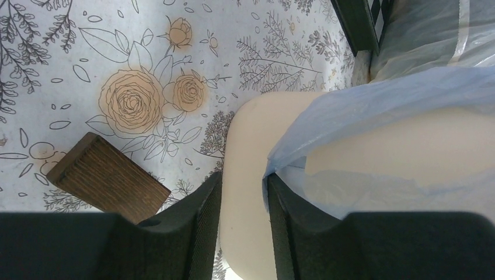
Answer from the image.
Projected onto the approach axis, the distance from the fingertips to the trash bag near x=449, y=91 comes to 1.2 cm.
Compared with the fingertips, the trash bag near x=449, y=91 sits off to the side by 9.7 cm right.
